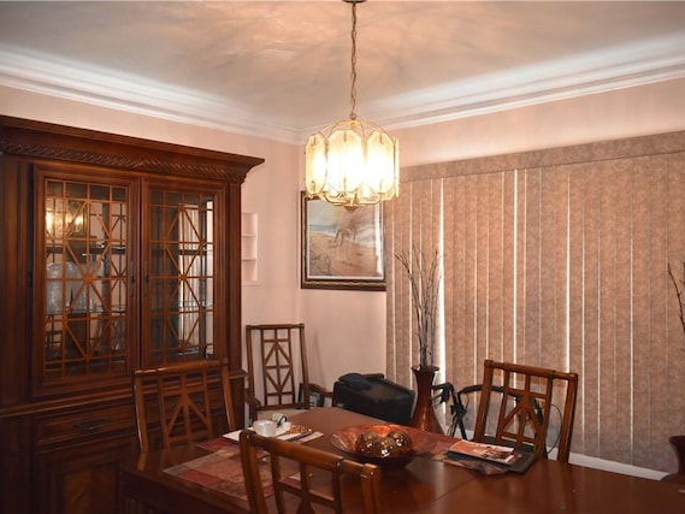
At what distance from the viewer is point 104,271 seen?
3.19 meters

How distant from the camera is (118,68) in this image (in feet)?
11.3

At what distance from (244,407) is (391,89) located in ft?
7.54

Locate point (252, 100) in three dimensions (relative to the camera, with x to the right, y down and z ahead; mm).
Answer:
(-622, -1079, 4088)

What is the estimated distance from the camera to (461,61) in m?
3.29

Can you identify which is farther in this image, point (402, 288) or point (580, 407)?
point (402, 288)

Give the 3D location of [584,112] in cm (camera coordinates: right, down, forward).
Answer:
(137, -82, 333)

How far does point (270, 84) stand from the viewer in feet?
12.2

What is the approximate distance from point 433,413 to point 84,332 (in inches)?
80.4

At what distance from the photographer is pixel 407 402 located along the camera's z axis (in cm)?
368

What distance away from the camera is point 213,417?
360cm

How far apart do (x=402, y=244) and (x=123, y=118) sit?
199cm

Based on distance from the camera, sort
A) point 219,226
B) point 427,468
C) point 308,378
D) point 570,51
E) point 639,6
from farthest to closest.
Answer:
1. point 308,378
2. point 219,226
3. point 570,51
4. point 639,6
5. point 427,468

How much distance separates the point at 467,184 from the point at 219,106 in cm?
181

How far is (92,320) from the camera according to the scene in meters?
3.15

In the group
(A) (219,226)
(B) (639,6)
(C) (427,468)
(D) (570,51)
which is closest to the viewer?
(C) (427,468)

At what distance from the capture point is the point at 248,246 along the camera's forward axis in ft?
15.0

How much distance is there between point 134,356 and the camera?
10.8 ft

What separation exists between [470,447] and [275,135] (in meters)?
3.11

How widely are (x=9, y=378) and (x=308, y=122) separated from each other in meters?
2.74

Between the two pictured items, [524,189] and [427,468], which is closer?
[427,468]

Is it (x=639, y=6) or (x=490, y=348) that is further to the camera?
(x=490, y=348)

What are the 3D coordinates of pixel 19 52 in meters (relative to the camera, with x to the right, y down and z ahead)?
(-1.71, -1.09, 3.17)
